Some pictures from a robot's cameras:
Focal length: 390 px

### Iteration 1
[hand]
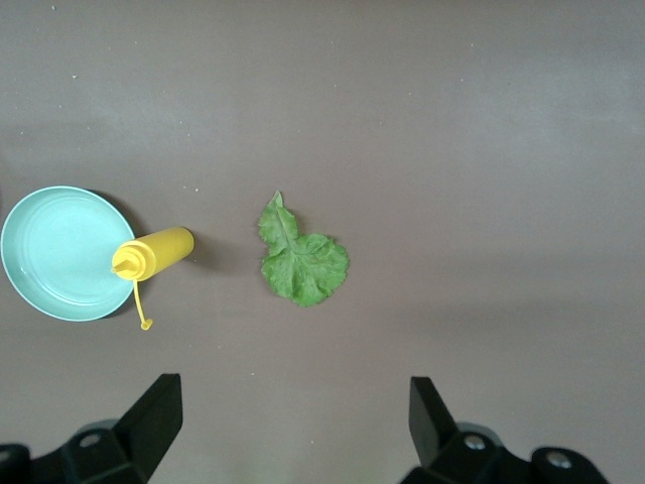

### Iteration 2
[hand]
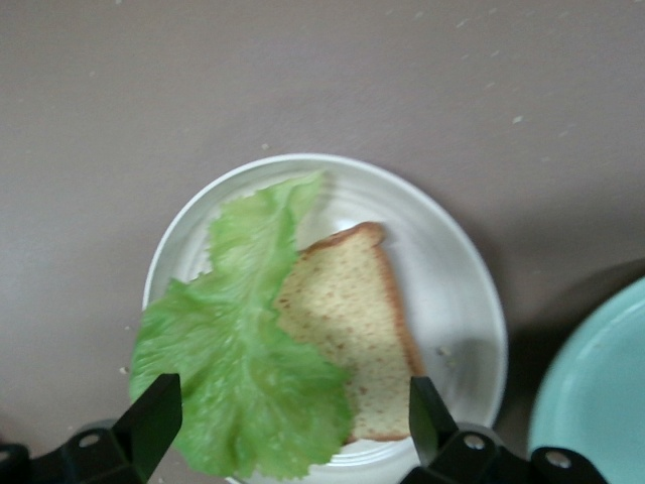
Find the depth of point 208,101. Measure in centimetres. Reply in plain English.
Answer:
23.8 centimetres.
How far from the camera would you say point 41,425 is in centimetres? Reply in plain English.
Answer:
It's roughly 30.3 centimetres from the lens.
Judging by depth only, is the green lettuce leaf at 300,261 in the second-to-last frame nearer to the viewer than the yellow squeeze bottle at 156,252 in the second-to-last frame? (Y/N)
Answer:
N
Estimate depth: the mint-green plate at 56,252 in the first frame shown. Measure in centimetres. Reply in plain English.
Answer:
Roughly 57.3 centimetres from the viewpoint.
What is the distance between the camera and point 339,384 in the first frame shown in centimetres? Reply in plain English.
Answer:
It's 61.2 centimetres away.
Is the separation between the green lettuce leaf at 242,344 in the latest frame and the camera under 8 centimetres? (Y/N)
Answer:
N
